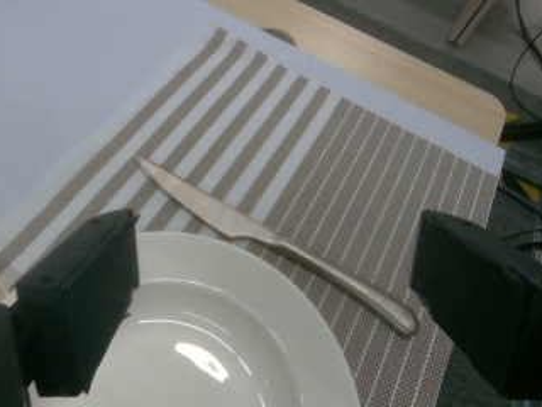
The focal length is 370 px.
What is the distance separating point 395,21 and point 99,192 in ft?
5.398

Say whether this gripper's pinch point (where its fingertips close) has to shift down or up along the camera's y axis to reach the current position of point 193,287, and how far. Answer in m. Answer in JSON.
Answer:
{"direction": "down", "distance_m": 0.044}

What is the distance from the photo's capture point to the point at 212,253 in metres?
0.222

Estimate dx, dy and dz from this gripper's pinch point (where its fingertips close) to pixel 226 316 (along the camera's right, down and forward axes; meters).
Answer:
(-0.027, 0.061, 0.108)

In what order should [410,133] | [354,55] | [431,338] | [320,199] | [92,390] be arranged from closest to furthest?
[92,390] → [431,338] → [320,199] → [410,133] → [354,55]

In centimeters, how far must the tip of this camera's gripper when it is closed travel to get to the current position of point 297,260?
15.4

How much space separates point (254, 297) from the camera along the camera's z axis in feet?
0.716

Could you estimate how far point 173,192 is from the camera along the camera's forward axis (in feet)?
0.875

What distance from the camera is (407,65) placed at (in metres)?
0.392

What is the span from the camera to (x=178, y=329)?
22.0 centimetres

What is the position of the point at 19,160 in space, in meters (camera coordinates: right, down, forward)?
(-0.188, -0.032, 0.260)

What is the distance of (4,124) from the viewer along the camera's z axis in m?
0.271

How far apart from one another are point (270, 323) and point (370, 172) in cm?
15.9

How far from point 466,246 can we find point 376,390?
0.193m

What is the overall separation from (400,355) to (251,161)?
6.79 inches

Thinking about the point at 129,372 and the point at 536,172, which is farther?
the point at 536,172

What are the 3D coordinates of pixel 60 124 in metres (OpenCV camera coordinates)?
(-0.168, -0.063, 0.280)

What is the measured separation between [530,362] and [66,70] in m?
0.355

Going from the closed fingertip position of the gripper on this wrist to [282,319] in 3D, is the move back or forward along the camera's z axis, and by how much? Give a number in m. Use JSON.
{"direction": "forward", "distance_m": 0.100}

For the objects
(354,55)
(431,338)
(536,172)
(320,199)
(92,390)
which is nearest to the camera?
(92,390)

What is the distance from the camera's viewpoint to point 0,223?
0.777 ft

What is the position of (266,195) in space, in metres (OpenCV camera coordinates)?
(-0.004, -0.006, 0.284)

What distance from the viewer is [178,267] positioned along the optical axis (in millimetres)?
219

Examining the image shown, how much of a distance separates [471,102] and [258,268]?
30.7 cm

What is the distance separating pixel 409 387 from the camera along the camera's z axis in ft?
0.778

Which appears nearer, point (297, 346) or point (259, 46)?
point (297, 346)
